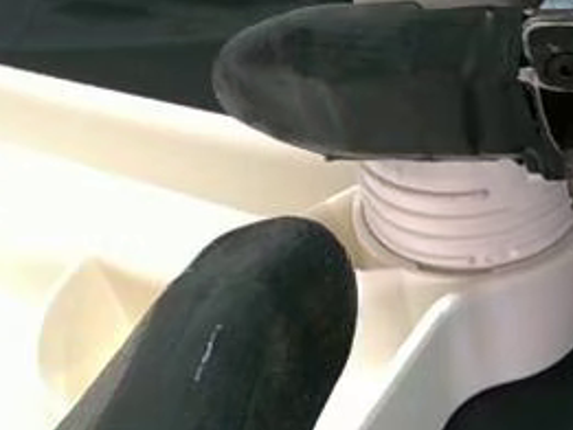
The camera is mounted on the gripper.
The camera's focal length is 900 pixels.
**Give me the depth of the spot at [567, 369]. Round it.**
8in

**Work out whether the spot at [282, 128] or the spot at [510, 409] is the more distant one.**
The spot at [510, 409]

**For the spot at [464, 360] and the spot at [304, 336], which is farther from the camera?**
The spot at [464, 360]

**Is it the case that the spot at [462, 194] is closer to the camera than the spot at [117, 185]?**
Yes

**What is the direct line distance between the spot at [510, 409] and the spot at [462, 194]? Round it.**
2in

